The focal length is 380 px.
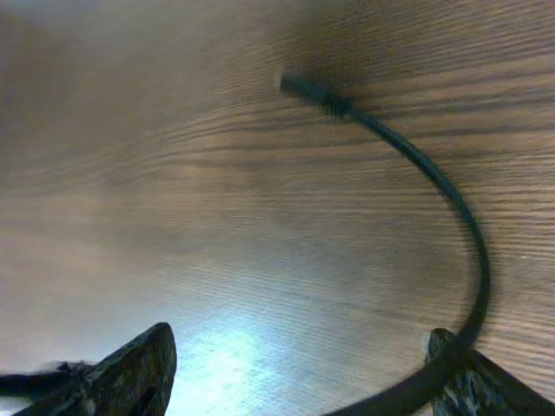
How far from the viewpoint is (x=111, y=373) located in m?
0.069

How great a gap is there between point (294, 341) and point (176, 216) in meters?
0.127

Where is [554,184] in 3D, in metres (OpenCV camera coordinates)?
(0.097, -0.008, 0.125)

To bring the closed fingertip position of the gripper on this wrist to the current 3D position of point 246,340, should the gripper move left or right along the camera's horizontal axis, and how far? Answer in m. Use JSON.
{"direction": "left", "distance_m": 0.023}

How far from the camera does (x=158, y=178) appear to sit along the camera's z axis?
0.288 meters

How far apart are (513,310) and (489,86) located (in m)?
0.086

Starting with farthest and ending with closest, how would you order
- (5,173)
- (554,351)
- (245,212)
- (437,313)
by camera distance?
(5,173) → (245,212) → (437,313) → (554,351)

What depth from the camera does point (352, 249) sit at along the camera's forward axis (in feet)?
0.577

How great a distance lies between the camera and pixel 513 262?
131 millimetres

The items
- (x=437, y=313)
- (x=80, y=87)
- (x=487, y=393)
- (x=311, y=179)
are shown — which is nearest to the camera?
(x=487, y=393)

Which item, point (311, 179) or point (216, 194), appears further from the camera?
point (216, 194)

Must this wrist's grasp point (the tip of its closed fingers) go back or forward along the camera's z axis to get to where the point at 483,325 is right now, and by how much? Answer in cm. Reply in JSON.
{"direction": "forward", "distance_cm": 4.1}

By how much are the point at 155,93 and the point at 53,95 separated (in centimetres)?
21.8

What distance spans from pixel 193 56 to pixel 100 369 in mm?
246

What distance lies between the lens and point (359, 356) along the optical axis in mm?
169

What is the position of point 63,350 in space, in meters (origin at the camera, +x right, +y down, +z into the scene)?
(-0.205, 0.137, 0.373)

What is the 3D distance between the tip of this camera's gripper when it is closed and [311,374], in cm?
10.3

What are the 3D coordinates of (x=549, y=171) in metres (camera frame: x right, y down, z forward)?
(0.097, -0.013, 0.126)

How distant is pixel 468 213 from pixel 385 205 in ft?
0.117

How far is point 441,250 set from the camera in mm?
149

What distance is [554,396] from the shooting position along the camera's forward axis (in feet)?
0.394

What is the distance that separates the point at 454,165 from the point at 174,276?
0.646 ft

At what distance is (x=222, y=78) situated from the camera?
249mm

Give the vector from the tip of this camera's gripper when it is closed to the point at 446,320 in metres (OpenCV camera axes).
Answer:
(0.061, 0.010, 0.050)

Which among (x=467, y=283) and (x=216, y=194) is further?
(x=216, y=194)

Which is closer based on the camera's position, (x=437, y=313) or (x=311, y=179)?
(x=437, y=313)

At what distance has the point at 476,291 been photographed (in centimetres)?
13.8
